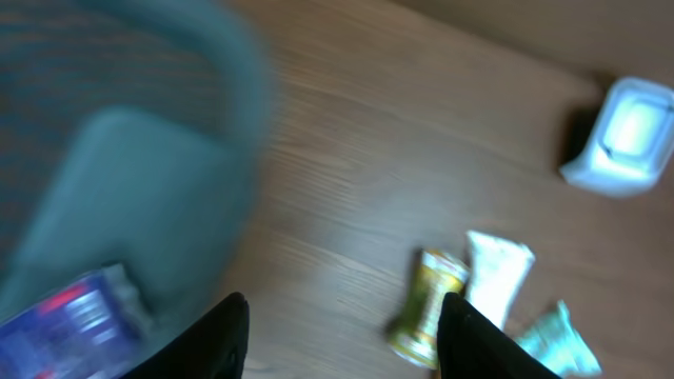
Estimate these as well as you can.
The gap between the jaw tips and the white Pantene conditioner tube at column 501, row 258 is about 41.0 cm.
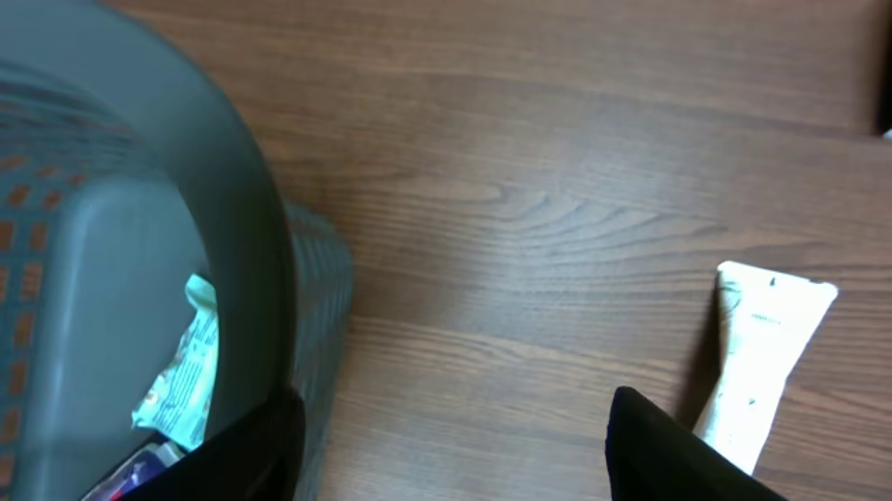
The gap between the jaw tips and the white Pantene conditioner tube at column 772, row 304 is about 34.8 cm.
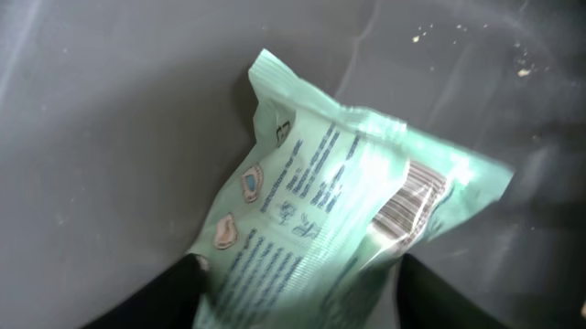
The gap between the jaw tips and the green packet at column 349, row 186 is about 3.6 cm.
